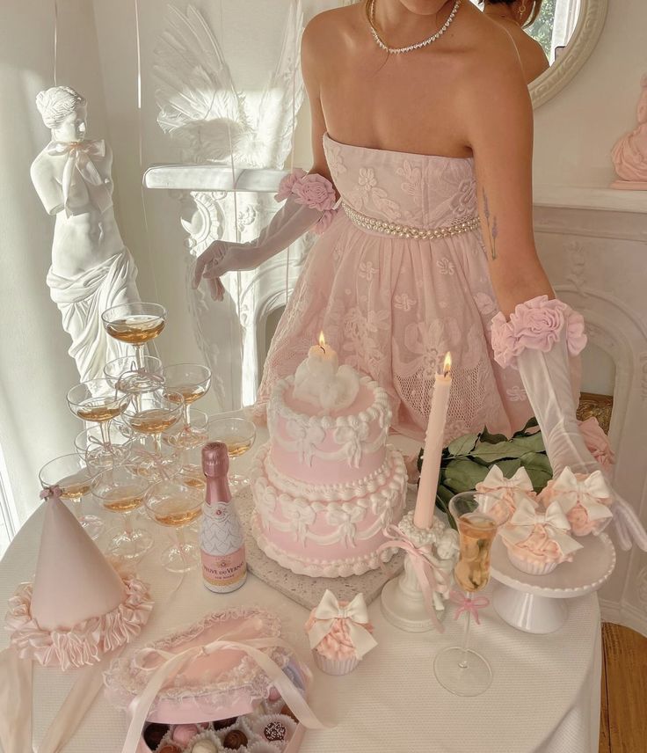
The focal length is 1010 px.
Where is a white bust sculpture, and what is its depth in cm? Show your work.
Position in the image: (81, 231)
Edges: (62, 86), (102, 374)
Apparent size = sqrt((102 - 62)^2 + (374 - 86)^2) = 291 px
Physical size ≈ 61.1 cm
Distance from the camera = focal length * physical size / apparent size = 1010 * 61.1 / 291 = 212.1 cm
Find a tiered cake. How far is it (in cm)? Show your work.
Position in the image: (328, 477)
Edges: (323, 575), (330, 348)
Apparent size = sqrt((330 - 323)^2 + (575 - 348)^2) = 227 px
Physical size ≈ 27.2 cm
Distance from the camera = focal length * physical size / apparent size = 1010 * 27.2 / 227 = 121.0 cm
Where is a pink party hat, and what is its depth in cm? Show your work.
Position in the image: (75, 598)
Edges: (54, 491), (80, 665)
Apparent size = sqrt((80 - 54)^2 + (665 - 491)^2) = 176 px
Physical size ≈ 20.1 cm
Distance from the camera = focal length * physical size / apparent size = 1010 * 20.1 / 176 = 115.3 cm
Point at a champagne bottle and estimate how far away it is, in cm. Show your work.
Position in the image: (221, 526)
Edges: (214, 442), (226, 593)
Apparent size = sqrt((226 - 214)^2 + (593 - 442)^2) = 151 px
Physical size ≈ 18.0 cm
Distance from the camera = focal length * physical size / apparent size = 1010 * 18.0 / 151 = 120.4 cm
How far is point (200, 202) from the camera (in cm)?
215.2
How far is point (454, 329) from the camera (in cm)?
153.2
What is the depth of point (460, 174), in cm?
144.0
